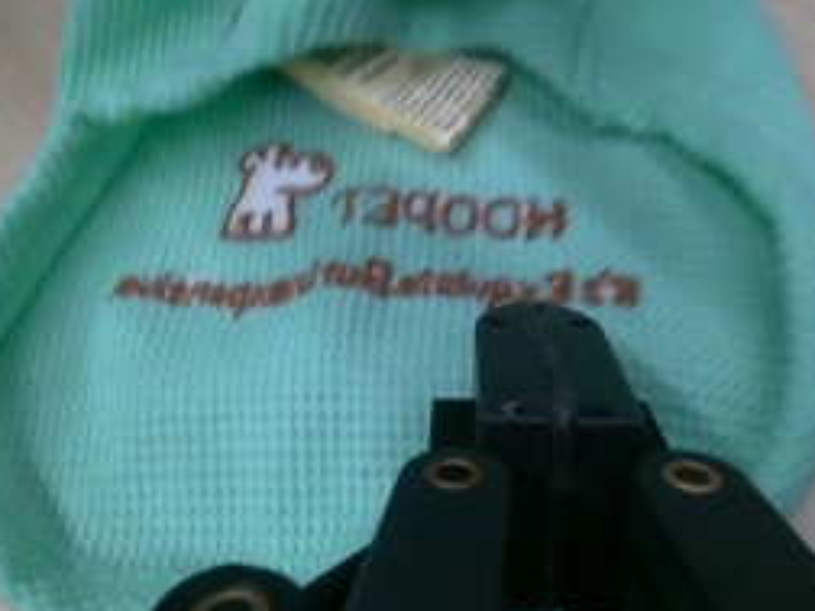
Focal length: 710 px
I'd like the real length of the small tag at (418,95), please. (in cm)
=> 4.2
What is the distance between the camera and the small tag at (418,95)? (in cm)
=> 14.1
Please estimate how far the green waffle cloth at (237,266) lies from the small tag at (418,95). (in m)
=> 0.052
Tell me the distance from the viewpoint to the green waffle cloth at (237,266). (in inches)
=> 4.5
